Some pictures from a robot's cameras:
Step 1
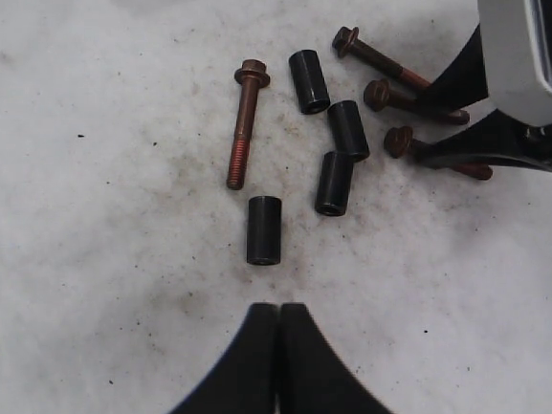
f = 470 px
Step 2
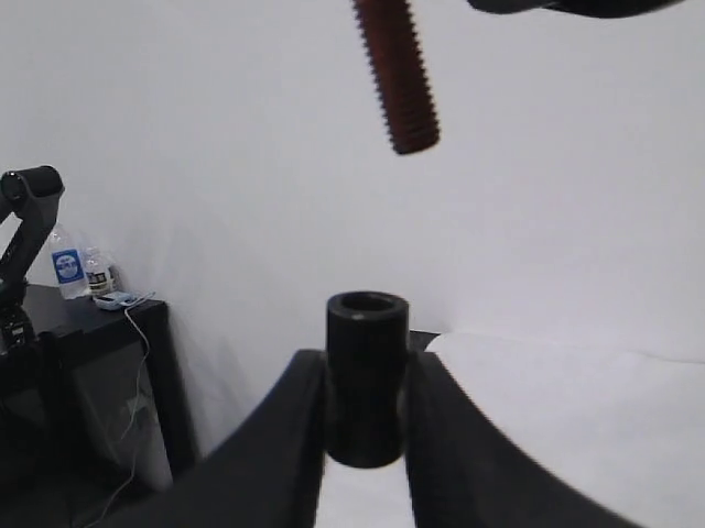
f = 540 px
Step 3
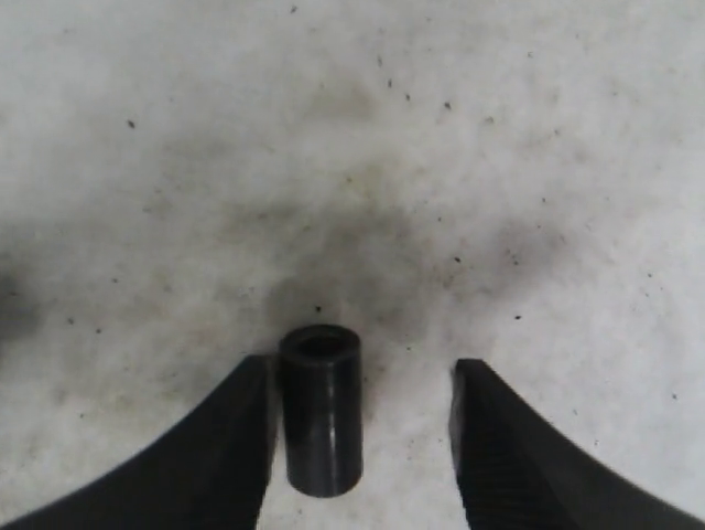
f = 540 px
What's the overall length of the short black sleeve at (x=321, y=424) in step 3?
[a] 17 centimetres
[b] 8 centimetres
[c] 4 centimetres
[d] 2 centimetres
c

